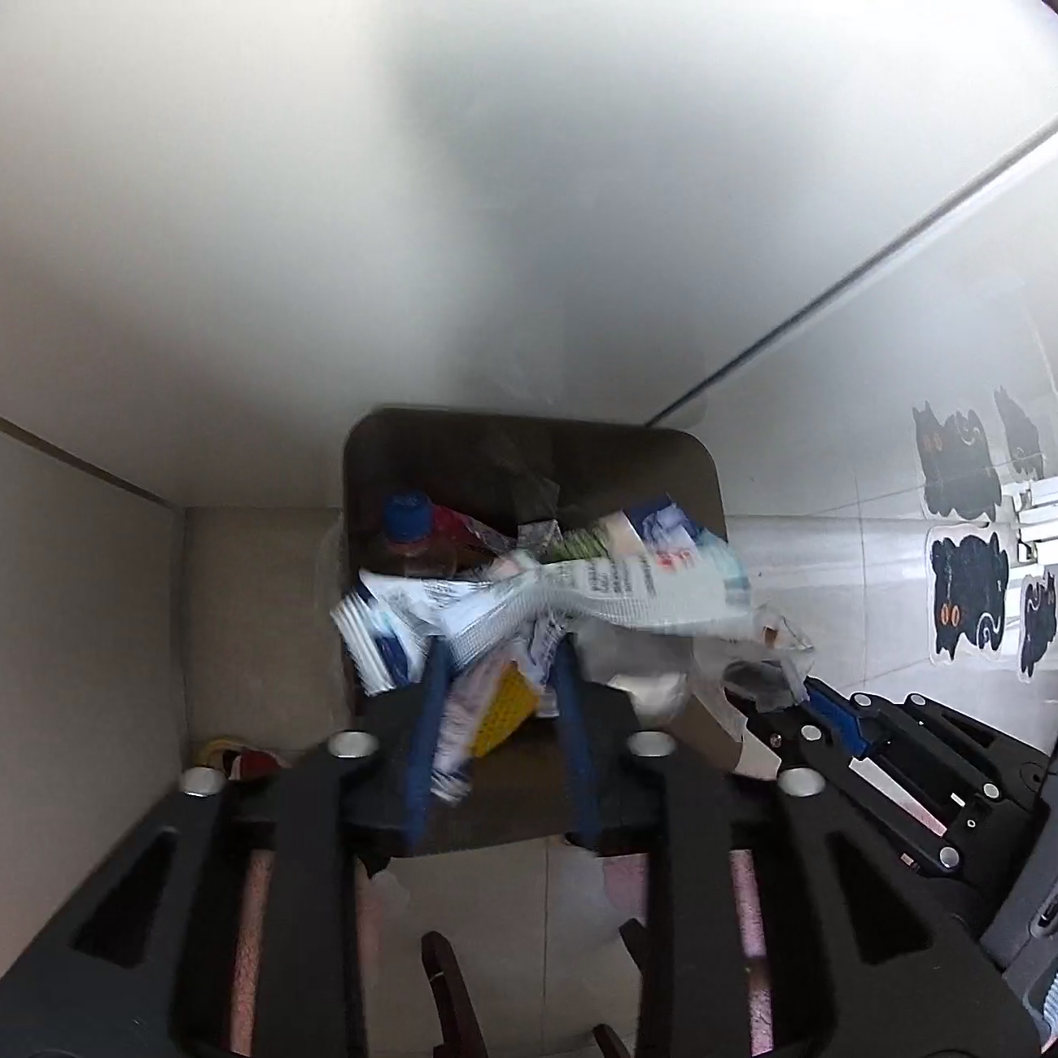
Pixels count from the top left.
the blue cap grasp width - 2.8 cm
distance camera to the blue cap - 27.3 cm
